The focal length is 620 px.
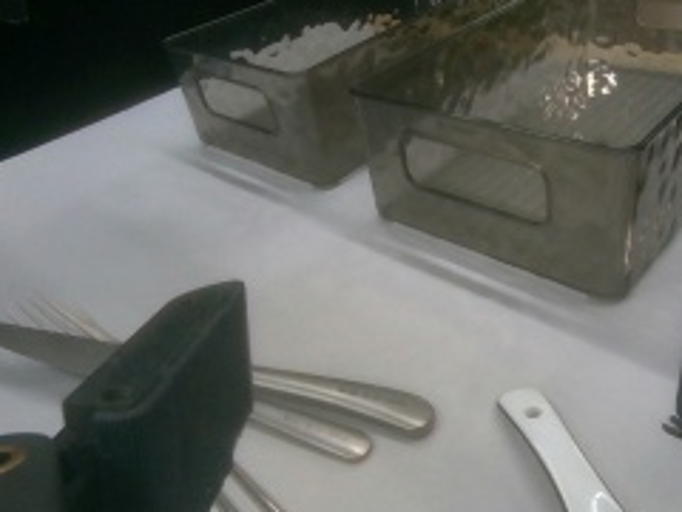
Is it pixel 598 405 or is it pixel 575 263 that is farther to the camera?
pixel 575 263

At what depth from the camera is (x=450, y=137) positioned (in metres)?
0.28

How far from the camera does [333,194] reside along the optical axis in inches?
15.40

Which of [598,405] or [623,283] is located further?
[623,283]

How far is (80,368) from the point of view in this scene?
28.0cm

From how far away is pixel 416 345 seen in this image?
0.884 feet

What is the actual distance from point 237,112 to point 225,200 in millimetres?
62

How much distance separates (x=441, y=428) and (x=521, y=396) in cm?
3.2

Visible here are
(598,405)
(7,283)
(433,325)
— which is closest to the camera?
(598,405)

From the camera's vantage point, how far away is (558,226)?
25.8cm

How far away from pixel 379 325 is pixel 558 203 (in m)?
0.10

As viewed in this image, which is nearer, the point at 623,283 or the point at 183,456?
the point at 183,456

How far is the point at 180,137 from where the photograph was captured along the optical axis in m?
0.51

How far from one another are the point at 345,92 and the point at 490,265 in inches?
5.72

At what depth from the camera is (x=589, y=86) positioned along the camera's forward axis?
442 millimetres

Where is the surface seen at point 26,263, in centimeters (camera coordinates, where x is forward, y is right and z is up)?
(39.6, -18.8, -0.5)

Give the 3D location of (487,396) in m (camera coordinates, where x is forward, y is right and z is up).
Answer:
(0.238, 0.058, -0.056)

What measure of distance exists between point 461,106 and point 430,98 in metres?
0.03

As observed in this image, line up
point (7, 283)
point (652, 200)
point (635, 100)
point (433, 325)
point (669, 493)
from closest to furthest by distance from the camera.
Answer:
1. point (669, 493)
2. point (652, 200)
3. point (433, 325)
4. point (7, 283)
5. point (635, 100)

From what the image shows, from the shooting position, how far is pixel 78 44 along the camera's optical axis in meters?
0.78

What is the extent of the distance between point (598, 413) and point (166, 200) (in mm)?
311

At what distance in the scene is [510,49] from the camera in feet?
1.32

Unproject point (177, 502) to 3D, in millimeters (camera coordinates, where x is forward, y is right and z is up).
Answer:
(71, -18, -28)
